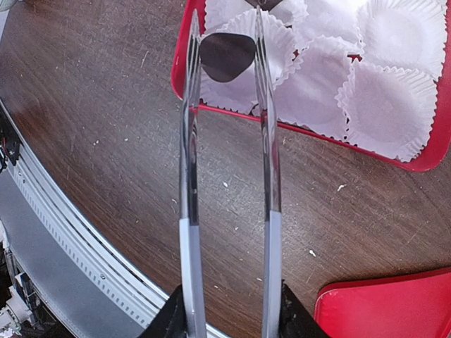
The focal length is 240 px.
Input: If the gripper stays where it is, which is farther from its fingertips, the red lid near column 394, row 310 or the white paper cup near column 275, row 42? Answer in JSON.
Output: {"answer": "red lid"}
Input: Would a person carrying the red box near column 423, row 162 over to the white paper cup near column 275, row 42 have to move it toward the right or the left side of the photo? Answer in JSON.
Output: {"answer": "left"}
Input: From the camera's point of view, does the red lid near column 394, row 310 need to move closer or farther to get to the red box near column 423, row 162? Answer in JSON.
Output: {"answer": "closer"}
Input: Should the gripper go up or down in the frame to approach the red box near column 423, row 162? Answer in JSON.
Output: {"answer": "up"}
